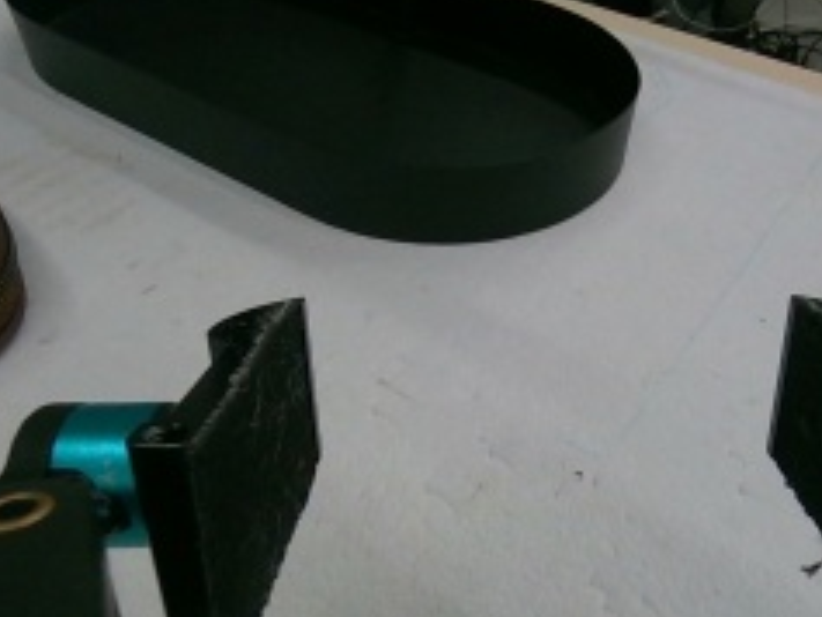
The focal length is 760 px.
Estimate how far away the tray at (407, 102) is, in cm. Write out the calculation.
Physical size ≈ 21.4 cm
Edge pixels: (98, 109), (632, 109)
Size in the image = 632 − 98 = 534 px
Distance = focal length × physical size ÷ size in the image = 760 × 21.4 ÷ 534 = 30.5 cm
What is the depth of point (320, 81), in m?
0.336
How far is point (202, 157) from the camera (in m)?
0.282
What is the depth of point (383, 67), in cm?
34.7
